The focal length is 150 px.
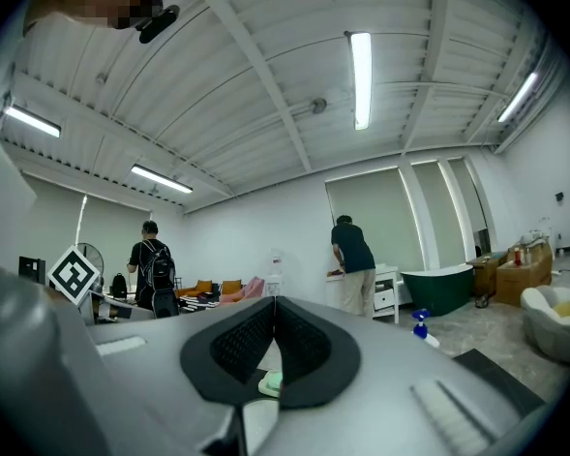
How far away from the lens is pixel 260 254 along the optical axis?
274.7 cm

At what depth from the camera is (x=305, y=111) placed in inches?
59.44

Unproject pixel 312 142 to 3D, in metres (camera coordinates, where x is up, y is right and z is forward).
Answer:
(1.317, 0.428, 2.066)

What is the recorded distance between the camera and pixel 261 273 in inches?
104.98

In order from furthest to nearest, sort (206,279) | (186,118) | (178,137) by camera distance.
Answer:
(206,279) → (178,137) → (186,118)

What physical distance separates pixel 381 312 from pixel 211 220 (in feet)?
12.327

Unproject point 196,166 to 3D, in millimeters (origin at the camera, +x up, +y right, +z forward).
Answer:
(1067, -1500, 2154)

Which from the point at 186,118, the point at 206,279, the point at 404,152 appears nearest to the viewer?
the point at 186,118

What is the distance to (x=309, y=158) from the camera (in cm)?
243.2

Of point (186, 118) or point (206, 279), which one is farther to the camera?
point (206, 279)

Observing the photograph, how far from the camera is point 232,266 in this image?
2.900 meters

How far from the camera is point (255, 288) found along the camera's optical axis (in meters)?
1.739

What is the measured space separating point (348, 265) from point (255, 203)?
220.5 centimetres

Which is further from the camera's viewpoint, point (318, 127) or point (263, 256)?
point (263, 256)

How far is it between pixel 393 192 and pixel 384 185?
0.644 ft

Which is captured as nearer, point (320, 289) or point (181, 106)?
point (181, 106)

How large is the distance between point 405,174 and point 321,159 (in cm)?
155.9

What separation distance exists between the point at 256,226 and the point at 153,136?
7.499 ft

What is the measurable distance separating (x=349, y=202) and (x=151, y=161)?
3.422 m

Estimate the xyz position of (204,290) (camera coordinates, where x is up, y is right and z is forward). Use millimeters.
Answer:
(-1356, -1711, 2741)

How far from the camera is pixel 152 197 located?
278.3 centimetres

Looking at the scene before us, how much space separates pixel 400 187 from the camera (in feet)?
7.283

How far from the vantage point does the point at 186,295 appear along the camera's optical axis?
2.576 metres
